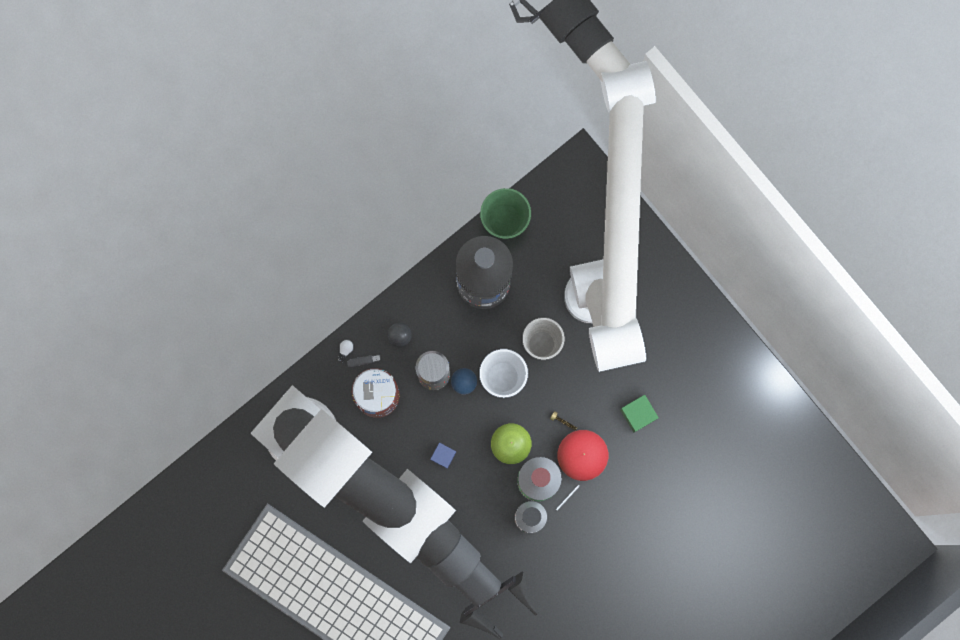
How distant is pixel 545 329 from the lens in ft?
11.86

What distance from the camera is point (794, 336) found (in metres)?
4.11

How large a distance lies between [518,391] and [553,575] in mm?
310

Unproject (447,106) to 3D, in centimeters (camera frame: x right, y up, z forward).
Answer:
(-6.5, 42.5, 442.5)

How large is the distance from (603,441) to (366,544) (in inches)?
16.52

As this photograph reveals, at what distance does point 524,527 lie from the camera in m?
3.52

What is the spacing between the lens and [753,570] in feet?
11.82

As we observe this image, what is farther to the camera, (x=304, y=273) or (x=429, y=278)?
(x=304, y=273)

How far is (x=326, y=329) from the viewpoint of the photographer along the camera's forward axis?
4.38 m

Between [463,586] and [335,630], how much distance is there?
0.46m

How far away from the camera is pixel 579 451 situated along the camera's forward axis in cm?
354.7

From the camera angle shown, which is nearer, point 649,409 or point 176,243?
point 649,409

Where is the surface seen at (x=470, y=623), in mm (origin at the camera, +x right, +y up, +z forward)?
(-14, -440, 3217)

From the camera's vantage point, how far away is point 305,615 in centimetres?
357.6

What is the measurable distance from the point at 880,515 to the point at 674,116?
0.73 meters

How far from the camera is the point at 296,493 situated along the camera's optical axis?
361.3 cm

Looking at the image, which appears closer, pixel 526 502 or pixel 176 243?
pixel 526 502
